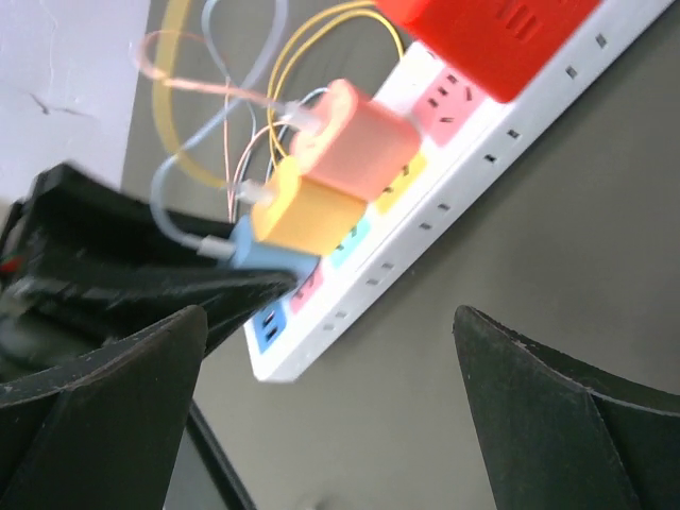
Would the red cube adapter at (x=499, y=41) be right of centre in a horizontally flipped copy of this image?
=> no
In a mirror-image copy of this photo, is the pink adapter at (x=364, y=143) to the left or right of the red cube adapter at (x=499, y=41)?
=> right
Suppose a person claims the red cube adapter at (x=499, y=41) is farther from the lens than the white power strip at (x=289, y=334). Is that person wrong or right?
=> wrong
